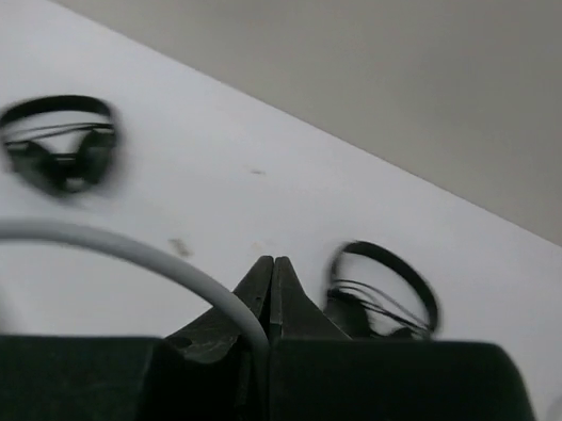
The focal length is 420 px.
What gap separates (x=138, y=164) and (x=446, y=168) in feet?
1.520

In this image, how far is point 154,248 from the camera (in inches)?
19.59

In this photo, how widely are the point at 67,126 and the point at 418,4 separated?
48.6 centimetres

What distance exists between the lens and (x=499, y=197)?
0.655 metres

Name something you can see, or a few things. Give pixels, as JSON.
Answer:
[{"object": "thin grey cable", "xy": [99, 240]}]

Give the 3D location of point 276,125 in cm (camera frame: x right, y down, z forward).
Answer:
(-0.7, -13.8, 68.0)

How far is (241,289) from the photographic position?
0.359 ft

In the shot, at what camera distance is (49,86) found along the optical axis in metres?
0.617

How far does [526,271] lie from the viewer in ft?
2.055

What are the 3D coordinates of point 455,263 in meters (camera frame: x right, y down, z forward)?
(0.255, 0.078, 0.604)

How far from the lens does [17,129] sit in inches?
22.08

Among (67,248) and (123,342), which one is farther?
(67,248)

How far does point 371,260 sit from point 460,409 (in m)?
0.553

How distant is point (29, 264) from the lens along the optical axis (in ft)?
1.529

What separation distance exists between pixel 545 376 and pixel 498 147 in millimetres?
315

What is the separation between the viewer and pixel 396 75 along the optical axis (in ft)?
1.878

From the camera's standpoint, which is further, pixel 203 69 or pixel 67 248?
pixel 203 69

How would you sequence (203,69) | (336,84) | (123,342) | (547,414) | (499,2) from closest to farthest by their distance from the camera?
(123,342) → (499,2) → (547,414) → (336,84) → (203,69)
